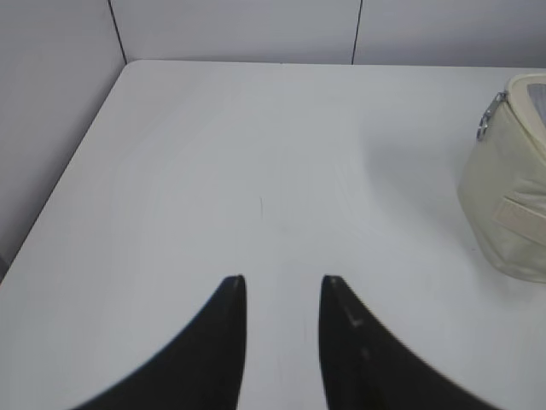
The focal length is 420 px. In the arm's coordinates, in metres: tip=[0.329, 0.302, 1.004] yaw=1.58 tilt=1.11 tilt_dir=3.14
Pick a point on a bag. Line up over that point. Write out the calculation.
Bag: pixel (512, 214)
Where the gripper would land: below the image
Error right in the image ≈ 0.207 m
Error up in the image ≈ 0.179 m
Image right, in the arm's axes = (cos(yaw), sin(yaw)) = (cos(1.58), sin(1.58)) = (-0.009, 1.000)
Image up, in the arm's axes = (-sin(yaw), cos(yaw)) = (-1.000, -0.009)
Move = error right · image right + error up · image up = 0.207 · (-0.009, 1.000) + 0.179 · (-1.000, -0.009) = (-0.181, 0.205) m
Target = tip + move = (0.329, 0.302) + (-0.181, 0.205) = (0.148, 0.507) m
Distance to move = √((-0.181)² + 0.205²) = 0.273 m
Lined up to begin with (within 0.02 m)? 0.273 ≥ 0.02, so no
